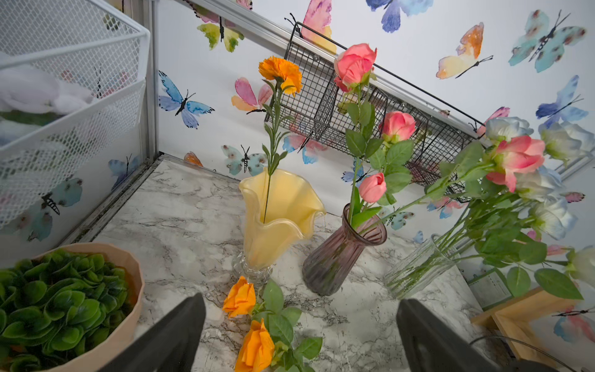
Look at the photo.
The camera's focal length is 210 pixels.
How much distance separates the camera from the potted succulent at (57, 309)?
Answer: 8.9 in
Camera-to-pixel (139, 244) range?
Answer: 16.4 in
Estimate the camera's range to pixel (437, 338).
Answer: 2.7 in
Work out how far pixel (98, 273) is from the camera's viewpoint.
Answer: 10.7 in
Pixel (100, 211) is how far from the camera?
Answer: 17.6 in
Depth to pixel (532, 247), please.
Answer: 15.4 in
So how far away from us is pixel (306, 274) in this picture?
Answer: 19.5 in
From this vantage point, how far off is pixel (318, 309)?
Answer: 18.8 in
